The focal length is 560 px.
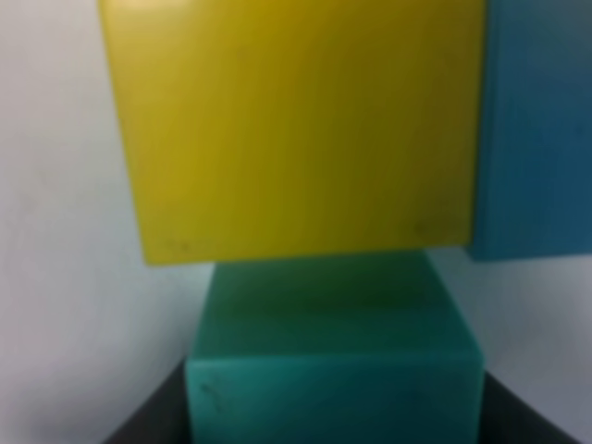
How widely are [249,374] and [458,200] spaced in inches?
1.60

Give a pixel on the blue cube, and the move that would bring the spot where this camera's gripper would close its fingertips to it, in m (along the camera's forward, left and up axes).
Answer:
[536,129], offset (-0.045, -0.029, 0.042)

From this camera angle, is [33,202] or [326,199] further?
[33,202]

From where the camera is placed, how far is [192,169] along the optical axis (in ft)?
0.24

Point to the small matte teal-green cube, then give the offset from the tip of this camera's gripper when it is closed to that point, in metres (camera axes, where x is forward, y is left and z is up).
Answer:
(333,357), offset (-0.034, -0.003, 0.009)

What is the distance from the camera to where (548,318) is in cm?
12.3

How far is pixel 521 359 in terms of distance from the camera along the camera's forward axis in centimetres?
10.2

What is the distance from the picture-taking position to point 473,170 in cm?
7.7

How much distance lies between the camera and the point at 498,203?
0.255 ft

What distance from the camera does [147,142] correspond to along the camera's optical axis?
0.238 feet

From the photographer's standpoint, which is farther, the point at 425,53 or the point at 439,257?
the point at 439,257

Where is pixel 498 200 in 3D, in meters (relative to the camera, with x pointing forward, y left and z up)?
(0.078, -0.027, 0.003)

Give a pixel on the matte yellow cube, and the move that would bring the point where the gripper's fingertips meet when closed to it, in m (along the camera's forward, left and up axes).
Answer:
(296, 125), offset (-0.047, 0.003, 0.043)

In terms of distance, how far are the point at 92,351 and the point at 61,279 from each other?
1.7 centimetres

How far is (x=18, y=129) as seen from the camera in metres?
0.11

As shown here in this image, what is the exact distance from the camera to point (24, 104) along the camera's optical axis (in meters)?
0.10

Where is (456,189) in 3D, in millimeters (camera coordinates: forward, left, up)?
(77, -22, 5)

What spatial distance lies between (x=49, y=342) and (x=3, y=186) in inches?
1.39

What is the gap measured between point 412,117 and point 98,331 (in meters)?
0.08

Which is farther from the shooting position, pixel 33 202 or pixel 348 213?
pixel 33 202
